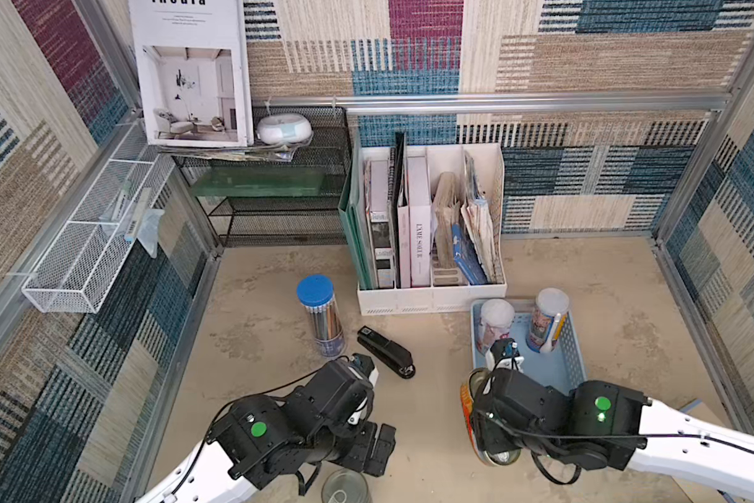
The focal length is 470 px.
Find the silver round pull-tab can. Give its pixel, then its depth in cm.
(345, 494), 73.5 cm
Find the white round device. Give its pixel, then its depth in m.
(278, 128), 0.874 m
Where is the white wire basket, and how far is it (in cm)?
(102, 232), 76.6 cm
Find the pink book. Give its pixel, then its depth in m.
(416, 253), 1.013 m
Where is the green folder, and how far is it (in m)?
(353, 204), 0.847 m
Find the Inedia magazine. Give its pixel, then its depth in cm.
(195, 87), 79.8 cm
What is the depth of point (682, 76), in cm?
94.5
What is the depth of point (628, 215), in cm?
123.4
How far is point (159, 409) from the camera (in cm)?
100.3
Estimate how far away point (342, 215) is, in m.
0.853
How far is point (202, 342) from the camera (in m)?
1.045
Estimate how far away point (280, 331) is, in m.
1.060
